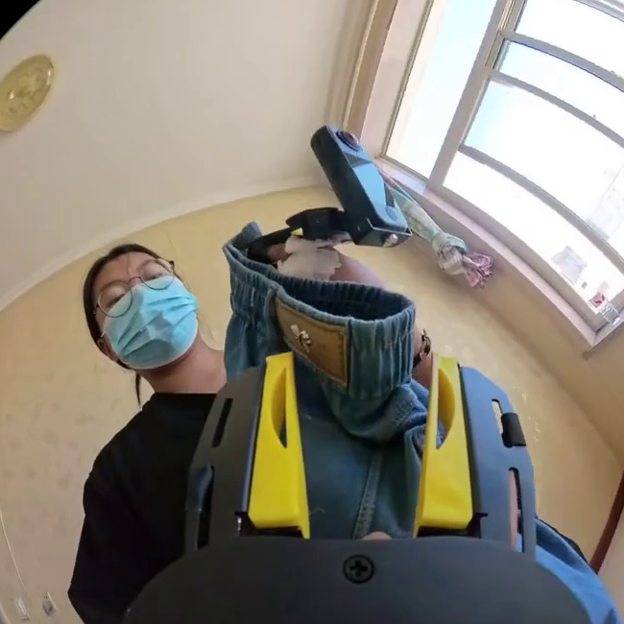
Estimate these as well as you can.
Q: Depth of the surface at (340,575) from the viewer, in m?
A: The surface at (340,575) sits about 0.035 metres away.
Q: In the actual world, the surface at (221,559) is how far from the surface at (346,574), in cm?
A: About 2.7 centimetres apart.
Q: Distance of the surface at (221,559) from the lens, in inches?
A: 1.6 inches or so.
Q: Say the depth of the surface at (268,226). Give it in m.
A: The depth is 1.721 metres.
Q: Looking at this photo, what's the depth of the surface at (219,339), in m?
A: About 1.168 metres.
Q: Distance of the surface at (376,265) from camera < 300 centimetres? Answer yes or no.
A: yes
